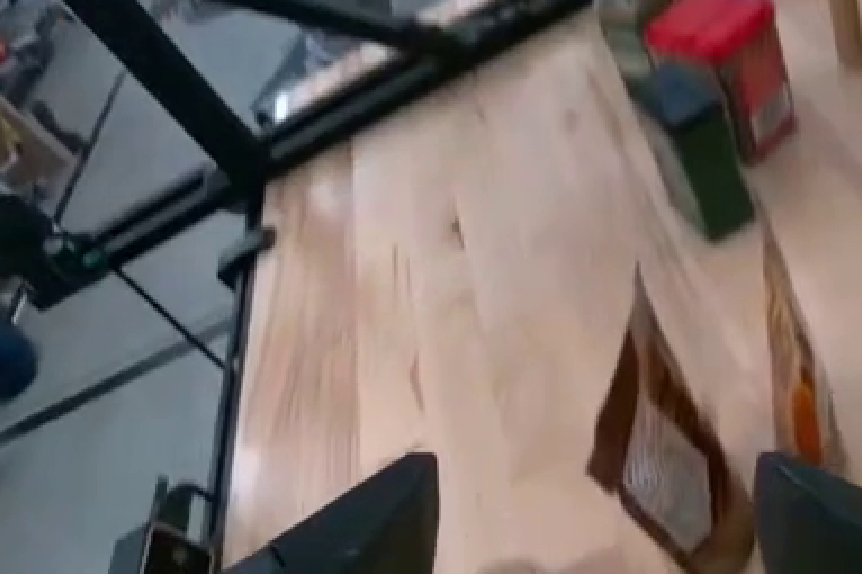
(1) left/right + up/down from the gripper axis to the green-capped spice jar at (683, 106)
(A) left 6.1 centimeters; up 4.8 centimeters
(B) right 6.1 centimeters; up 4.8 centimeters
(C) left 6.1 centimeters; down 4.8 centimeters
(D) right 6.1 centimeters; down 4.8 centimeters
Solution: B
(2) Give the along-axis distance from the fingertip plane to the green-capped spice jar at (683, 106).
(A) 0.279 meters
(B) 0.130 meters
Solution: A
